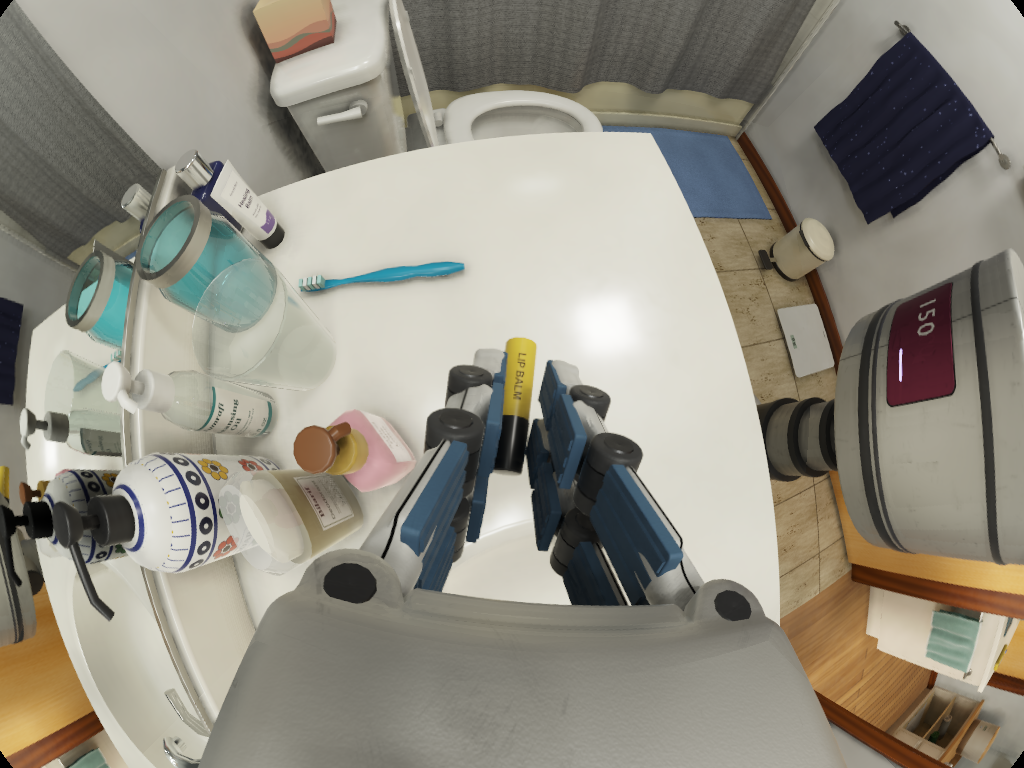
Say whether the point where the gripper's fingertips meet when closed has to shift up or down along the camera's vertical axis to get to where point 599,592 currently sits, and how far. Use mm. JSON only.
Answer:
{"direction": "down", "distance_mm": 36}

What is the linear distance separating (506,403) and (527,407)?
1.0 centimetres

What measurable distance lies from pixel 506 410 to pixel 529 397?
1.4 centimetres

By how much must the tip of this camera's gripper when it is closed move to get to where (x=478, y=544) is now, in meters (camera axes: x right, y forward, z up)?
(-0.030, 0.146, -0.115)

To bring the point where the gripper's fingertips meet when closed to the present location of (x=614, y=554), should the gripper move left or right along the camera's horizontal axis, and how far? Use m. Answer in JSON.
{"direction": "right", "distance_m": 0.022}

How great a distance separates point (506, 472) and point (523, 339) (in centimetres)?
6.4

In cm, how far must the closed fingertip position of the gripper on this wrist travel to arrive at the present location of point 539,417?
16.8

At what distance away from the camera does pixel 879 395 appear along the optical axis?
268mm

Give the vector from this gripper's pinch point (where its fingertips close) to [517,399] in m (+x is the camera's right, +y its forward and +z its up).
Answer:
(0.000, 0.023, 0.010)

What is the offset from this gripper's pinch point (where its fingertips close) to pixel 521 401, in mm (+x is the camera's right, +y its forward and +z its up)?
(2, 24, 9)

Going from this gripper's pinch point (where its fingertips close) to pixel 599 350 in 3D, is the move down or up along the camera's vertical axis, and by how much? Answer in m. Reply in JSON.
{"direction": "up", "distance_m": 0.047}

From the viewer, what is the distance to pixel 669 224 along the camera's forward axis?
35.8 cm

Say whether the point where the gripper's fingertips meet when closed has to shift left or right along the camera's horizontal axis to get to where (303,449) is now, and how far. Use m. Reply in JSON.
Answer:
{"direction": "left", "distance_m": 0.103}

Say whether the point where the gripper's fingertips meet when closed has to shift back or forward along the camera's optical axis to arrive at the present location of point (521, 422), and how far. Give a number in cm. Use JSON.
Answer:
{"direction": "forward", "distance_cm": 2.0}

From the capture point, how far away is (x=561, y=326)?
329 millimetres

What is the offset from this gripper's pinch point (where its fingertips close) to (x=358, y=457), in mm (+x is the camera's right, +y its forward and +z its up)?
(-87, 47, -23)

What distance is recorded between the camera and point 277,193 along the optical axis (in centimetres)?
34.1

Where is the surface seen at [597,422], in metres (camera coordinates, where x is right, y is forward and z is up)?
(0.026, 0.113, -0.012)

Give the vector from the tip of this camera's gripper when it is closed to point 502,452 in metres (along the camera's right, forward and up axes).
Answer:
(-0.006, 0.014, -0.012)

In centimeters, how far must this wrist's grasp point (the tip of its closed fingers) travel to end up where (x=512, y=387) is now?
3.0
